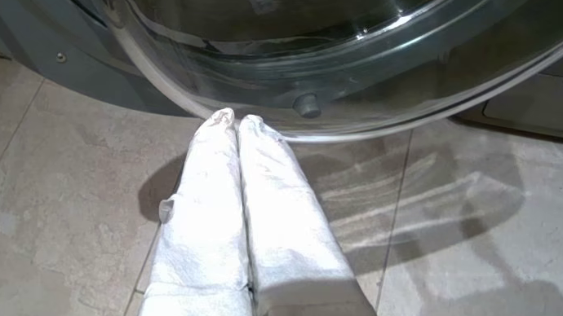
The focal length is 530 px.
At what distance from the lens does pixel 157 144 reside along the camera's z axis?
34.59 inches

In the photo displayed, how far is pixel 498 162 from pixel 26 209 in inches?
28.77

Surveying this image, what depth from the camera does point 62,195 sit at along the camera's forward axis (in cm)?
84.1

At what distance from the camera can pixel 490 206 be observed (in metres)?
0.810

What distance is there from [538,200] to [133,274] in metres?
0.584

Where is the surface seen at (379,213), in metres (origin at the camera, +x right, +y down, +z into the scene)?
(0.134, 0.081, 0.810)

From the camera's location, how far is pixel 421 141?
859 millimetres

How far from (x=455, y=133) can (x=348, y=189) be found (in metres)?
0.182

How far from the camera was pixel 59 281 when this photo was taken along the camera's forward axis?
777 millimetres

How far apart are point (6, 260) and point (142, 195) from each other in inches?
9.50

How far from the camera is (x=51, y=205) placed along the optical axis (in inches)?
32.81

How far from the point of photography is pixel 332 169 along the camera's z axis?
84.3cm

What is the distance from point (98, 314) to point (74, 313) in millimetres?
38

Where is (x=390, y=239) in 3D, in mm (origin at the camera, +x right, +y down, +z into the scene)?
(147, 116, 792)

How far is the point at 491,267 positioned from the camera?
771 millimetres

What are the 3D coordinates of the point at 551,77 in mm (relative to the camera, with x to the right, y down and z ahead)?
(328, -99, 738)

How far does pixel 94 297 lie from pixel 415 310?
454 mm

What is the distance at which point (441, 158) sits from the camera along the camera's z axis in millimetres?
844
